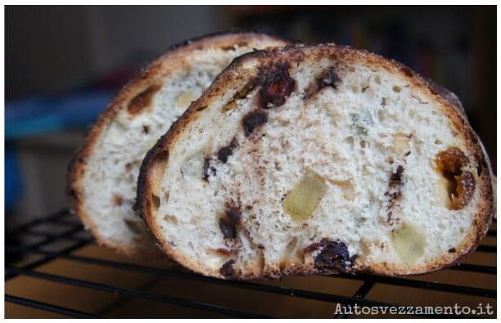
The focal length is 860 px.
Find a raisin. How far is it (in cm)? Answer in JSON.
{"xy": [456, 177], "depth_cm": 29.4}
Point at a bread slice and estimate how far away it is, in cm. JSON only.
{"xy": [318, 169], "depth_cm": 30.1}
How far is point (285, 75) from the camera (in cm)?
29.7
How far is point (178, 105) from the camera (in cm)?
33.8
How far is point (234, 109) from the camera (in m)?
0.302
